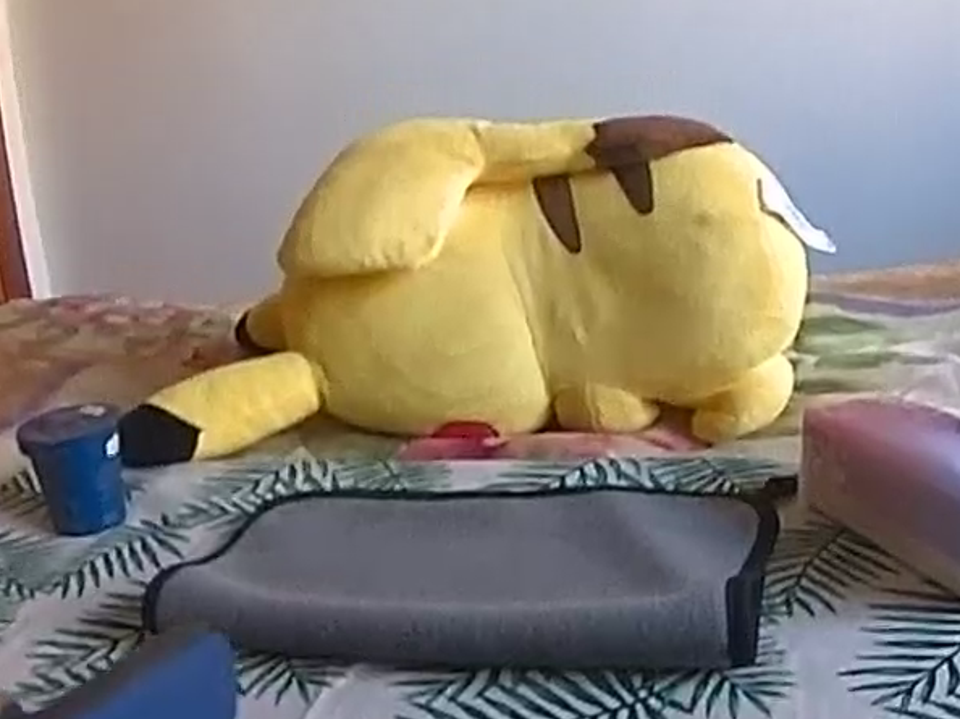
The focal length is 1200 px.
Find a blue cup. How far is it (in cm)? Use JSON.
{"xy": [68, 445], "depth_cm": 63.5}
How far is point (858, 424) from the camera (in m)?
0.596
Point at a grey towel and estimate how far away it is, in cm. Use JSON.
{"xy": [608, 576], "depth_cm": 55.1}
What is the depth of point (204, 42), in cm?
183.4
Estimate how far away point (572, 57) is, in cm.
177.2
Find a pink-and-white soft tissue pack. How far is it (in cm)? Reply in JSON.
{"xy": [957, 474], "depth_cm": 53.0}
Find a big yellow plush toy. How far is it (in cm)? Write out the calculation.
Location: (509, 277)
Edge pixels: (468, 121), (481, 423)
Apparent span = √((481 - 468)² + (423 - 121)²) = 302 px
Real span ≈ 21.1 cm
Distance = focal length · real span / apparent span = 1200 · 21.1 / 302 = 83.8 cm
